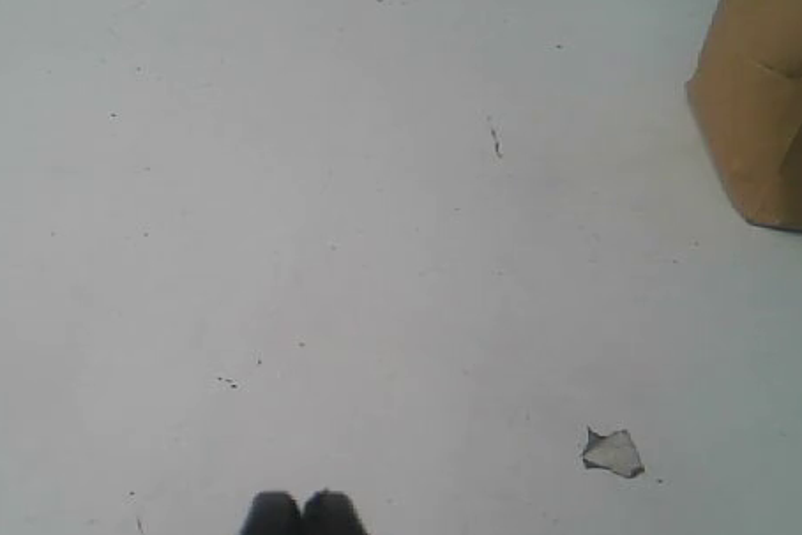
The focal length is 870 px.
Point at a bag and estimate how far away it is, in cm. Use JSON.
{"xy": [786, 99], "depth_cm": 36.9}
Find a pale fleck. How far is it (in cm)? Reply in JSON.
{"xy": [613, 452], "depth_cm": 30.3}
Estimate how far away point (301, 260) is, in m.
0.377
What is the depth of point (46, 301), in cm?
35.1
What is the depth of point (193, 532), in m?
0.270
